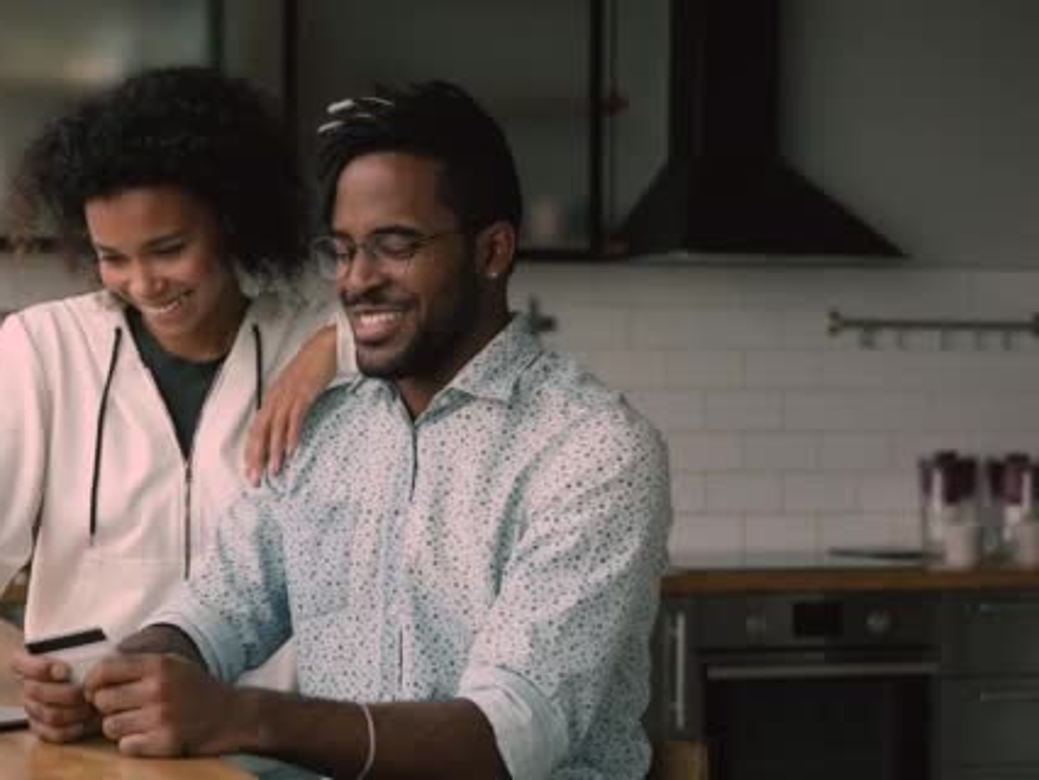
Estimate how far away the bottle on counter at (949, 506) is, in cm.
503.9
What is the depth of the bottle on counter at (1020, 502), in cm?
495.3
